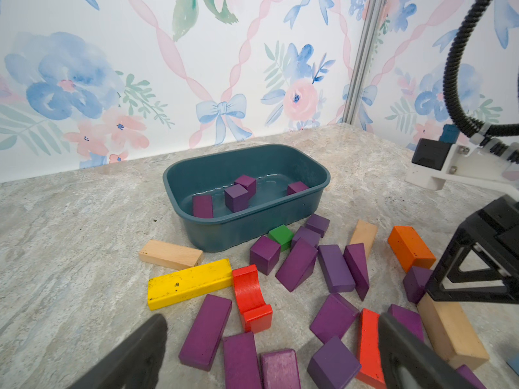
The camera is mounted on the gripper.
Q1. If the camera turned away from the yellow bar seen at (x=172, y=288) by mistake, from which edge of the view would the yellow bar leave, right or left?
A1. left

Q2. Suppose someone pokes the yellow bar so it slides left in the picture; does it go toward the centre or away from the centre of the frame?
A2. away from the centre

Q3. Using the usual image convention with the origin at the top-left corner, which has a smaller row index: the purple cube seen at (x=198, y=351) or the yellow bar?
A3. the yellow bar

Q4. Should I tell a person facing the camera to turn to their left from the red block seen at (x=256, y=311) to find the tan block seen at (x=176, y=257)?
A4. no

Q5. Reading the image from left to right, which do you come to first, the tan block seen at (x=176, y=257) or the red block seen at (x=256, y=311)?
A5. the tan block

